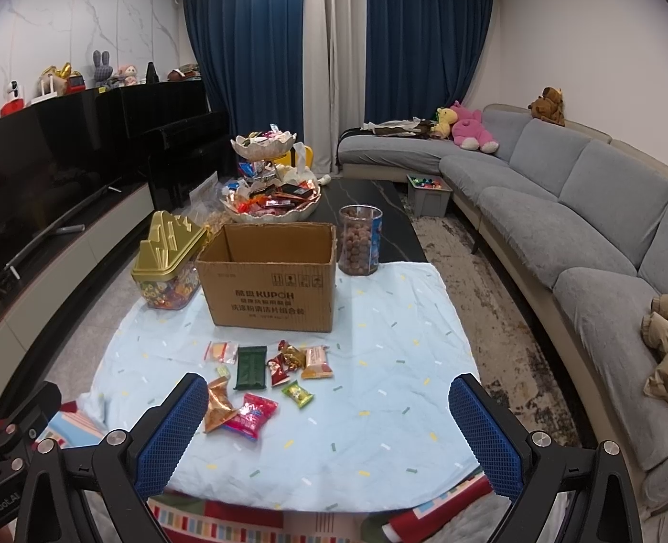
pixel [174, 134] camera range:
5.3 ft
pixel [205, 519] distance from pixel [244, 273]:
1.4 ft
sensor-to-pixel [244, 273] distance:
1.5 ft
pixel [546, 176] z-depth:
4.7 ft
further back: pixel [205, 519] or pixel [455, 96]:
pixel [455, 96]
